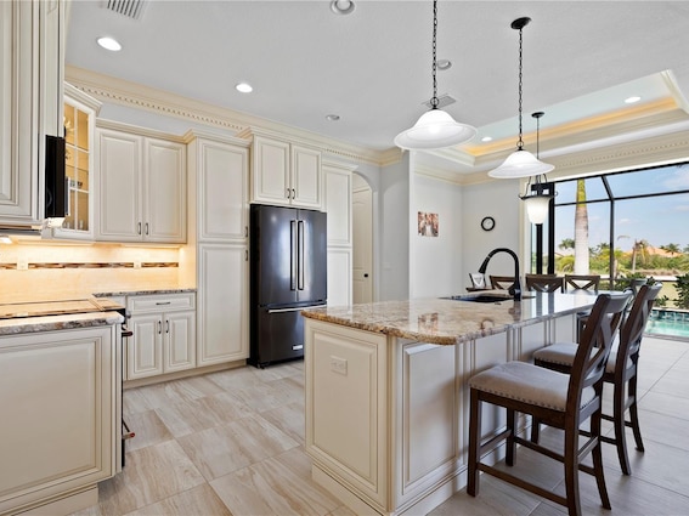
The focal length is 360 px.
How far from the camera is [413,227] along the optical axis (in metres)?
5.47

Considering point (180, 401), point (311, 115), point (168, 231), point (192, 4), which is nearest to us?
point (192, 4)

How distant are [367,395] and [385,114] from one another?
11.8 ft

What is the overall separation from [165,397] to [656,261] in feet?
22.9

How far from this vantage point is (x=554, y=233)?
20.8 feet

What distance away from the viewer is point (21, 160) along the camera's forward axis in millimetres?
1469

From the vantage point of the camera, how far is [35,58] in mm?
1502

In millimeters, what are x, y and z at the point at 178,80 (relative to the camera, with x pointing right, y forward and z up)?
(-1591, 3435, 1693)

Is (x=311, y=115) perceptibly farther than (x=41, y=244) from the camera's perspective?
Yes

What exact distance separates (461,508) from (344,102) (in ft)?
12.2

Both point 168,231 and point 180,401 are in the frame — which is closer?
point 180,401

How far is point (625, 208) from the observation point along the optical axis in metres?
5.82

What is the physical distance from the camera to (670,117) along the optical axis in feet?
14.6

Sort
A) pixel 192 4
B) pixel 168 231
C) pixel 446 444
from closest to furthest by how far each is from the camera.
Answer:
pixel 446 444 < pixel 192 4 < pixel 168 231

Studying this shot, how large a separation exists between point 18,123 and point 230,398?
7.75 ft

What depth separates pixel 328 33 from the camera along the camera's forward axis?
276 cm

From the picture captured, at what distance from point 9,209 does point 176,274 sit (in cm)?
256

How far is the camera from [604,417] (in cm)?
207

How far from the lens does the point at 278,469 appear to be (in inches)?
79.1

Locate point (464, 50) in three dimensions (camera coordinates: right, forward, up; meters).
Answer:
(0.98, 2.96, 1.69)

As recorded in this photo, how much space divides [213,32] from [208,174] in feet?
4.29

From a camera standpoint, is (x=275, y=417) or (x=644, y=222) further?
(x=644, y=222)

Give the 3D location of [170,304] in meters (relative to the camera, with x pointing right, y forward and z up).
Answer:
(-1.65, 3.42, -0.44)
